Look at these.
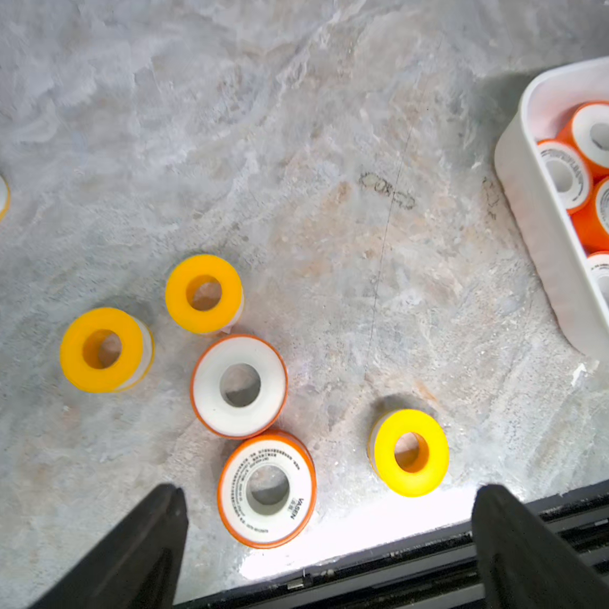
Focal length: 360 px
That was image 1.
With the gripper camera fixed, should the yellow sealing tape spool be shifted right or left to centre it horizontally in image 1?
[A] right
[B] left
B
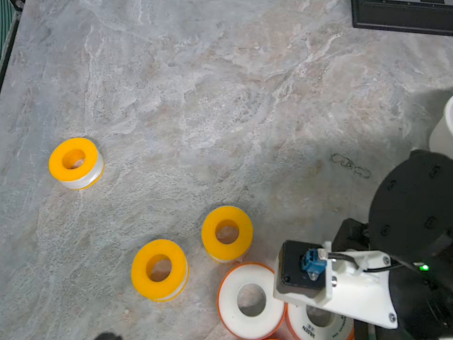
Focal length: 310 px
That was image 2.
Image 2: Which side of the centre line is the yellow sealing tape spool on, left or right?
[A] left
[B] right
A
